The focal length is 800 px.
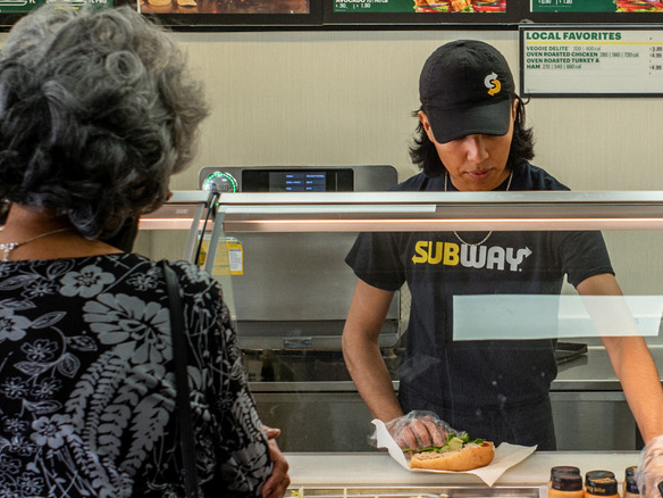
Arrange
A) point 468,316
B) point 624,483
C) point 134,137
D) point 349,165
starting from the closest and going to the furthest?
point 134,137
point 624,483
point 468,316
point 349,165

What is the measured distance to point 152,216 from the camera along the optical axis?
60.0 inches

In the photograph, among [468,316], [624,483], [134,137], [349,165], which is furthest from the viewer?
[349,165]

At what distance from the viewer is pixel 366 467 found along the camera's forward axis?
5.11ft

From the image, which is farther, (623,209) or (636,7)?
(636,7)

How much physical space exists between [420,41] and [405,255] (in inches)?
72.9

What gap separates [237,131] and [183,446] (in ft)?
8.60

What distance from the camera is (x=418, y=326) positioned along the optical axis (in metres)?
1.69

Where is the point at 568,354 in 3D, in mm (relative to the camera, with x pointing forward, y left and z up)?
(1670, -500, -222)

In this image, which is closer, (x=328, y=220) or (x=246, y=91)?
(x=328, y=220)

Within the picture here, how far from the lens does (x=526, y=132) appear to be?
6.27 feet

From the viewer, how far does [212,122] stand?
3.37 metres

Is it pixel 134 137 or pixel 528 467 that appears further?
pixel 528 467

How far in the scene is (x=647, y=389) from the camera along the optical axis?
1573 mm

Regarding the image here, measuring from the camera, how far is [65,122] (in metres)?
0.81

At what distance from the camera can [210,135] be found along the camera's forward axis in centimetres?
336

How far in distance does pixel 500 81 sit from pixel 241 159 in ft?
5.90

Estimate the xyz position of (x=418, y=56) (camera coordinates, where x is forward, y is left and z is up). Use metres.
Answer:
(3.27, -0.36, 0.79)

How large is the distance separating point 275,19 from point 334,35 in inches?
9.8

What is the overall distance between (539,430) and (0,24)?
280cm

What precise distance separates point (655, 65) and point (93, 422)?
2.96 meters

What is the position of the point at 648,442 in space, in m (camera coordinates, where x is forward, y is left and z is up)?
(1.49, -0.60, -0.37)

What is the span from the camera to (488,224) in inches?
60.8
